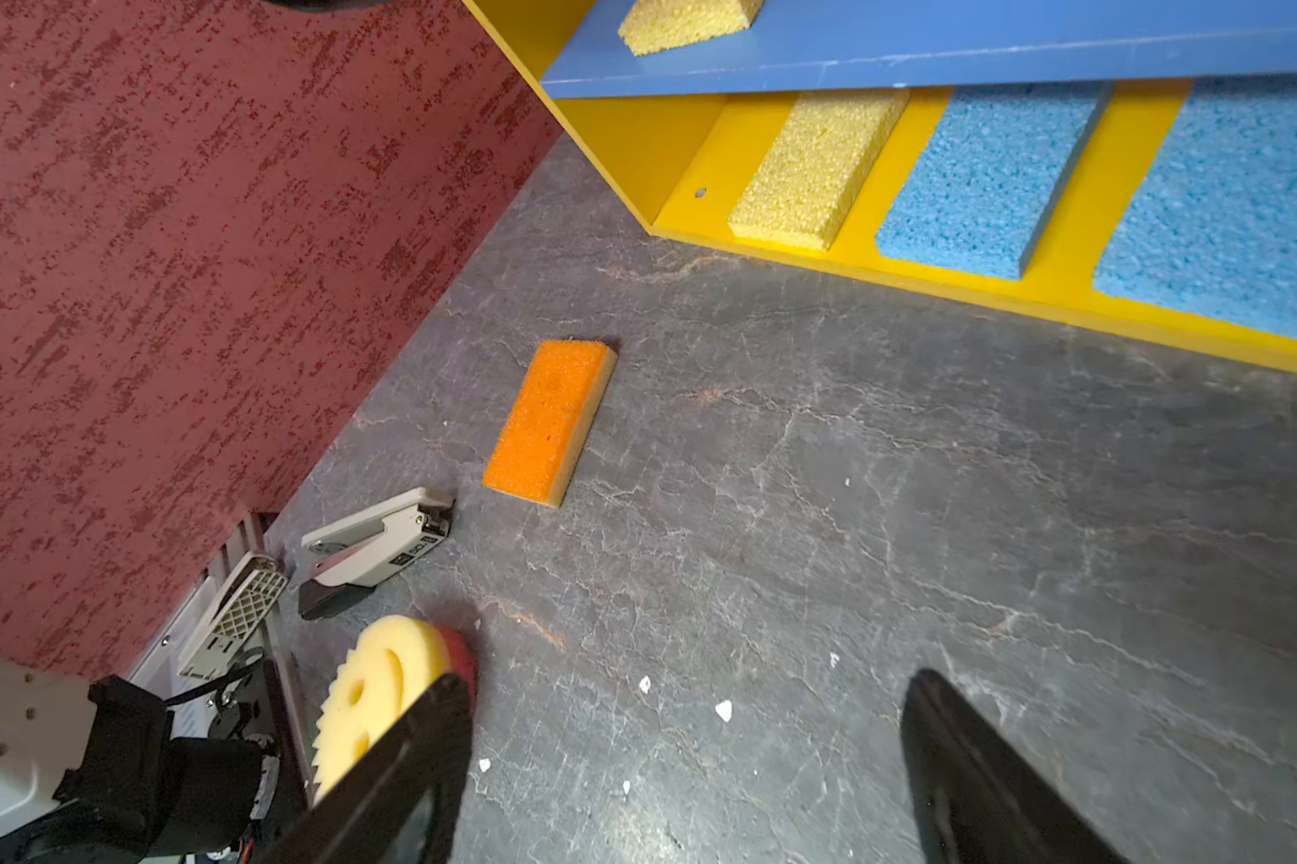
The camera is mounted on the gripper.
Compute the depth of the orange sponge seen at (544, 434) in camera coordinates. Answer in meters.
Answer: 0.406
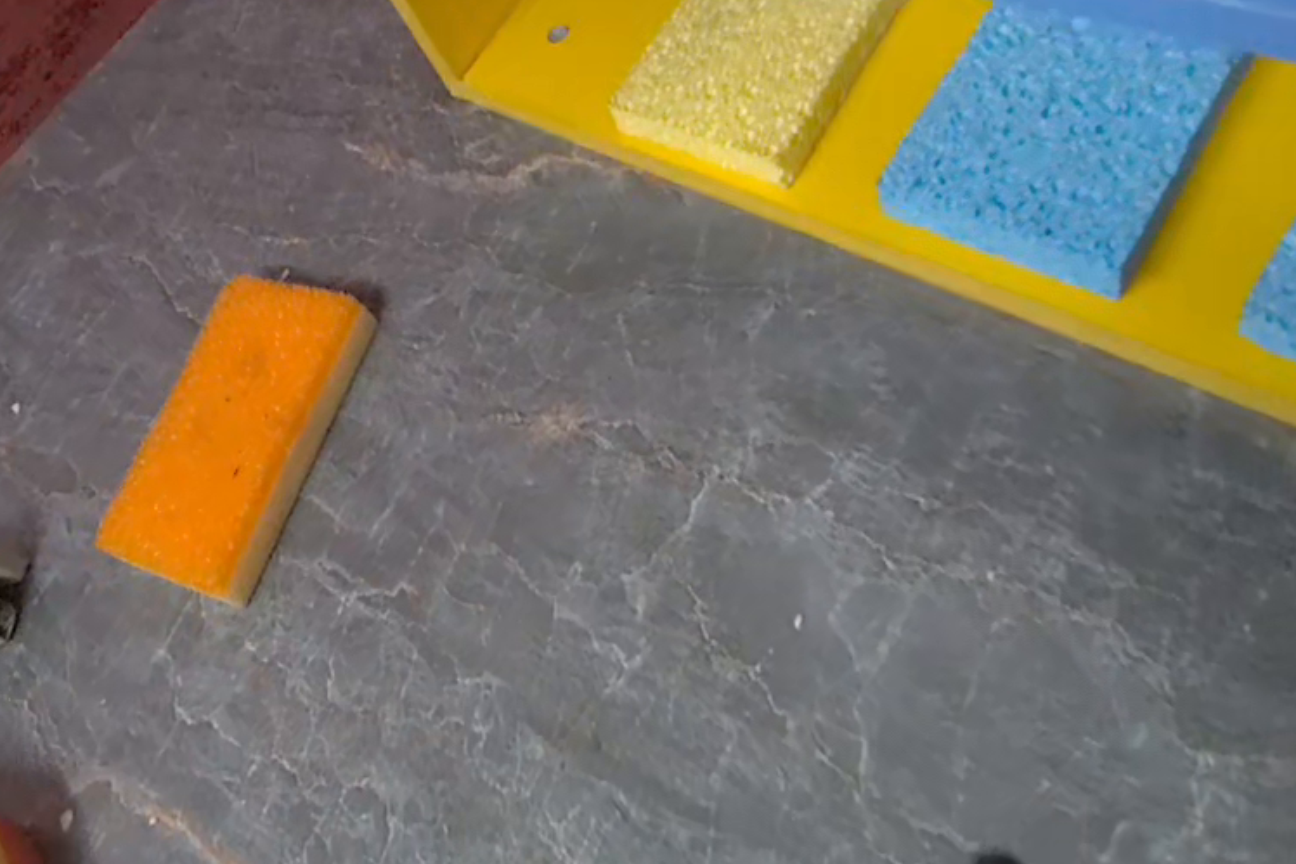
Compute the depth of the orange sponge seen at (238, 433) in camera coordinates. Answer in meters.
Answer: 0.440
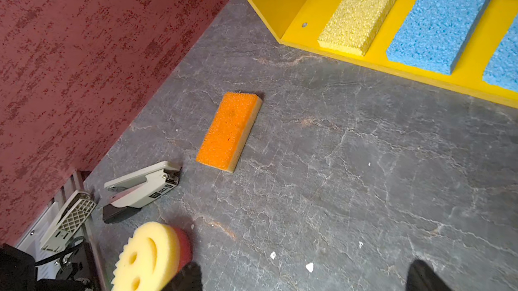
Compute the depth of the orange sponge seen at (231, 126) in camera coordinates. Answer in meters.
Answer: 0.418
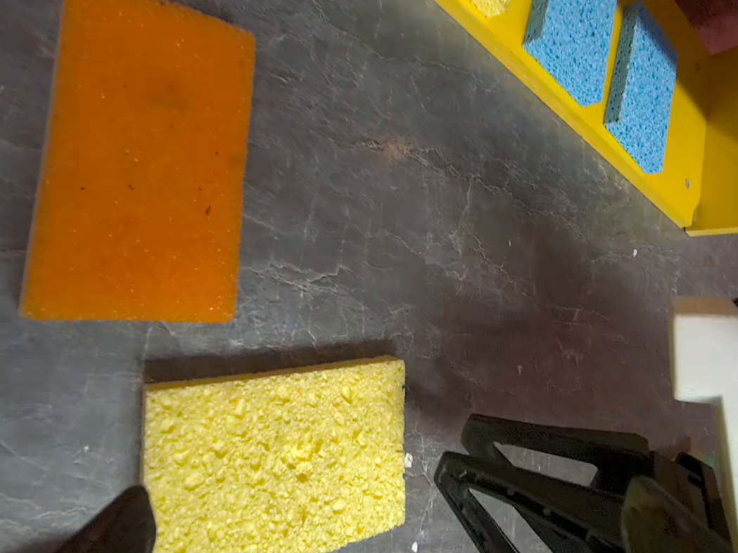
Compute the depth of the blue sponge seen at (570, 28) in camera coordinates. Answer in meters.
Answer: 0.337
